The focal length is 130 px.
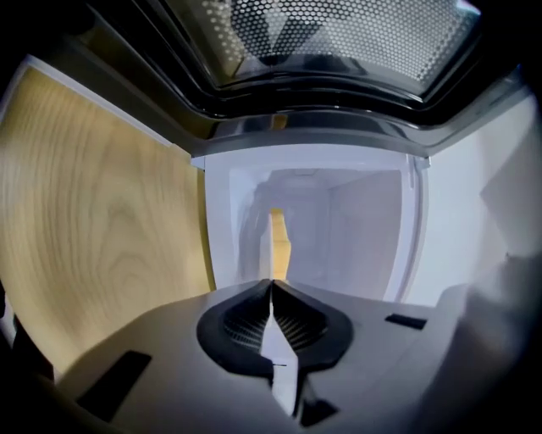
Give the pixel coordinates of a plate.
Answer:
(275,352)

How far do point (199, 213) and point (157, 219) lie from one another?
5.0 centimetres

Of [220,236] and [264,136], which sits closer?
[264,136]

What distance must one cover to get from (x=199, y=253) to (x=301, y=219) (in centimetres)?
31.2

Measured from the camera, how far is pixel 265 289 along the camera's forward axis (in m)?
0.094

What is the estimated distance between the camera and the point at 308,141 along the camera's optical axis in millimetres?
90

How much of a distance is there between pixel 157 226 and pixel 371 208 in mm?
284

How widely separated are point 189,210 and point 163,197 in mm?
32

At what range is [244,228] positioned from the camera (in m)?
0.167

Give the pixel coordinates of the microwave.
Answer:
[339,51]

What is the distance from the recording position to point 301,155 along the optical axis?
10.8cm

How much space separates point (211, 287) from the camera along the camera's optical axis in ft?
0.461

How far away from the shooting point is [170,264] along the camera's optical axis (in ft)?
0.309

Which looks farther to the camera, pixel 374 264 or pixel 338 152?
pixel 374 264

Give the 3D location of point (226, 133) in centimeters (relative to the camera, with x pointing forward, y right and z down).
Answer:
(8.1, -3.2, -6.1)

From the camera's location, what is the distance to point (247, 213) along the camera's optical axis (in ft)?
0.600

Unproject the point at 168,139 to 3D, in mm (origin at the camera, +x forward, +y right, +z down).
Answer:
(77, -81, -62)

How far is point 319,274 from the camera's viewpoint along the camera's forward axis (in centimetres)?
38.8

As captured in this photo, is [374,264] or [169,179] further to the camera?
[374,264]
